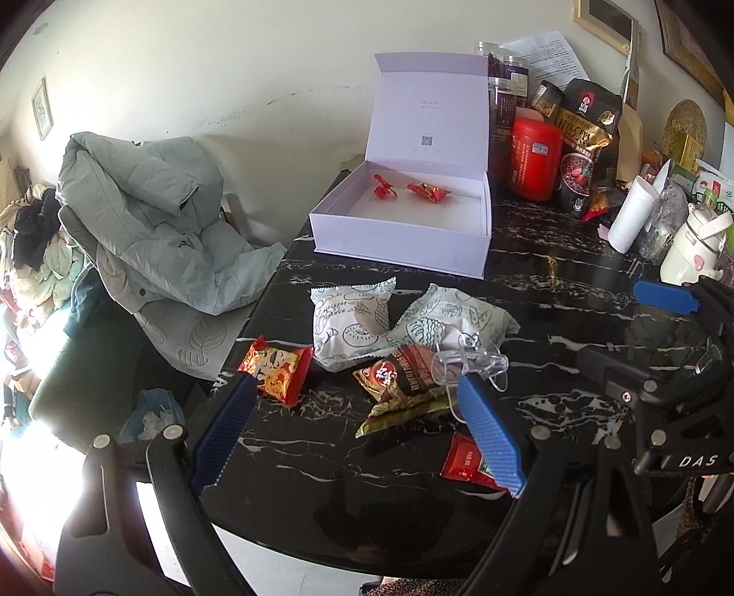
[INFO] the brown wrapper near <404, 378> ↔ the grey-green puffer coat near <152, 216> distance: 0.75 m
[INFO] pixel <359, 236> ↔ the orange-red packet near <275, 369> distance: 0.19 m
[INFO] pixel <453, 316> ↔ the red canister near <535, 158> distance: 0.40 m
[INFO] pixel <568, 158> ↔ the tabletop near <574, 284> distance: 0.30 m
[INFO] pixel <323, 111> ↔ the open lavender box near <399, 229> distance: 0.53 m
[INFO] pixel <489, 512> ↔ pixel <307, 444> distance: 0.15 m
